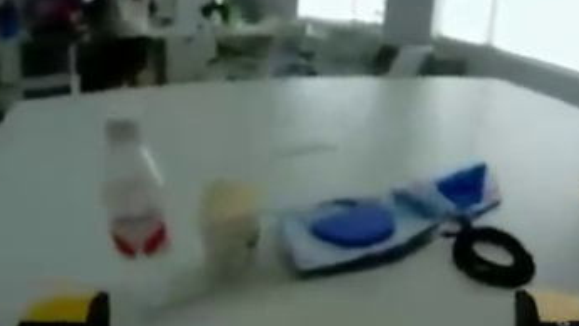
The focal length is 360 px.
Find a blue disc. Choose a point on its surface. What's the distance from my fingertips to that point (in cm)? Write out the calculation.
Where the fingertips would meet: at (303, 283), depth ≈ 12.4 cm
Blue disc: at (353, 226), depth ≈ 41.6 cm
Forward = object depth − fingertip depth = 41.6 − 12.4 = 29.2 cm
Right of the fingertips ≈ 5.4 cm
Down from the fingertips ≈ 4.5 cm
Straight-line distance = √(forward² + right² + down²) = √(29.2² + 5.4² + 4.5²) = 30.0 cm
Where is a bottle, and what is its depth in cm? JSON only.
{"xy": [136, 226], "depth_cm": 24.9}
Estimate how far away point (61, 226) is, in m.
0.361
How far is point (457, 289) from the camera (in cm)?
33.4
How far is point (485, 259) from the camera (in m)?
0.362
